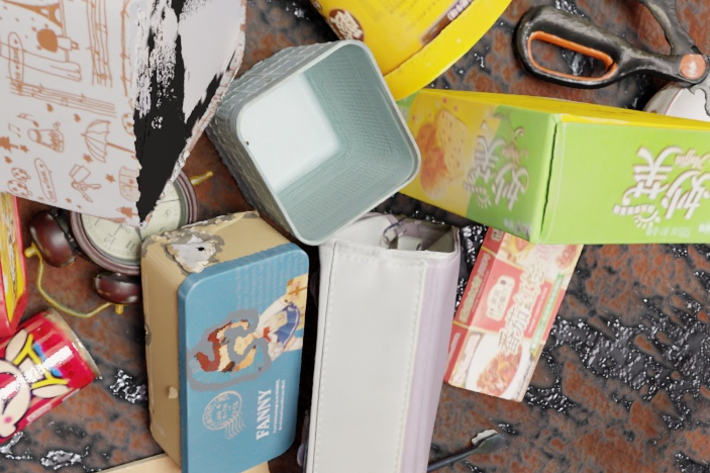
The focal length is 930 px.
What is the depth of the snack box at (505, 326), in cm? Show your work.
Opposite edges: (533, 243), (476, 392)
True span ≈ 12.4 cm
Span in pixels = √((533 − 476)² + (392 − 243)²) = 160 px
Depth = focal length × true span ÷ span in pixels = 930 × 12.4 ÷ 160 = 72.1 cm
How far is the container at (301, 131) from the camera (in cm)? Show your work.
Opposite edges: (268, 57), (365, 214)
True span ≈ 11.2 cm
Span in pixels = √((365 − 268)² + (214 − 57)²) = 185 px
Depth = focal length × true span ÷ span in pixels = 930 × 11.2 ÷ 185 = 56.3 cm
